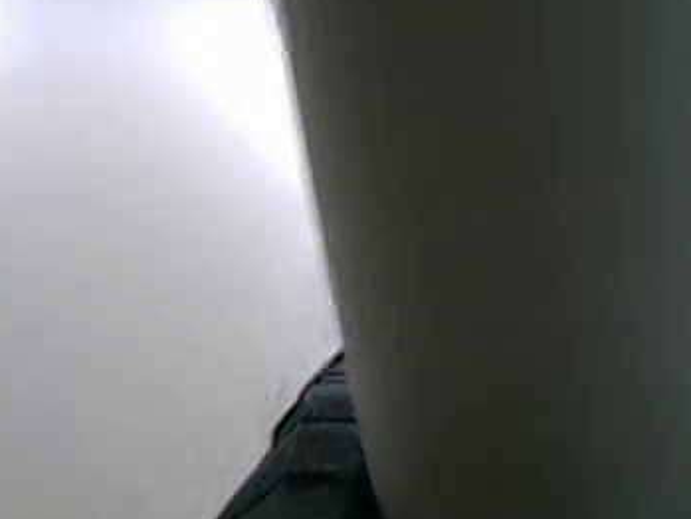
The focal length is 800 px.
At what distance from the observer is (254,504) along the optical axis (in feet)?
0.219

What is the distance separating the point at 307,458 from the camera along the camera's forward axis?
0.228 feet

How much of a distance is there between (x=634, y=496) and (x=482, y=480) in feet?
0.036

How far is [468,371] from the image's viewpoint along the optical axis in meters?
0.055

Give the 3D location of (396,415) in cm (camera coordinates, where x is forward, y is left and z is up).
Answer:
(6.0, -0.4, -1.2)

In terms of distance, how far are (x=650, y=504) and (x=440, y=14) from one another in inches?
1.50

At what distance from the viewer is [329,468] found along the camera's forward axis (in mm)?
68

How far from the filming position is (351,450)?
6.9 cm

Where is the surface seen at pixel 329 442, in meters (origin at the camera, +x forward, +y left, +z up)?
(0.071, 0.001, -0.016)

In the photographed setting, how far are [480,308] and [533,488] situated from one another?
0.046ft

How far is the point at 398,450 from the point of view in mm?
61

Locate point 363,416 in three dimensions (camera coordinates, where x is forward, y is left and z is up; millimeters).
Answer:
(64, -2, -12)

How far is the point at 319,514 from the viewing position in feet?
0.208

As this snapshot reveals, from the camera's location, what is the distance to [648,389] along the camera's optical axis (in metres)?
0.053

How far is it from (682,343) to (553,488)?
14 millimetres

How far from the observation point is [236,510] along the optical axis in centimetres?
6.7
